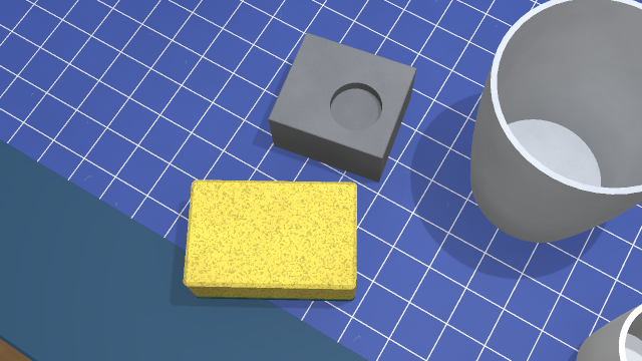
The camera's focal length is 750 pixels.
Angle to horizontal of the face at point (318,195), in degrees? 0°
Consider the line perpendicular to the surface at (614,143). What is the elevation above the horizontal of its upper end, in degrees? 7°
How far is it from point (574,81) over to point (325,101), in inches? 5 inches
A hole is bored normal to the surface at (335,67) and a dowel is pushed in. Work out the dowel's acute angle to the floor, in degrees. 90°
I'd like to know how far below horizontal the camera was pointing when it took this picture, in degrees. 71°
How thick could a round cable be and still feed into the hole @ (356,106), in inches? 1 inch
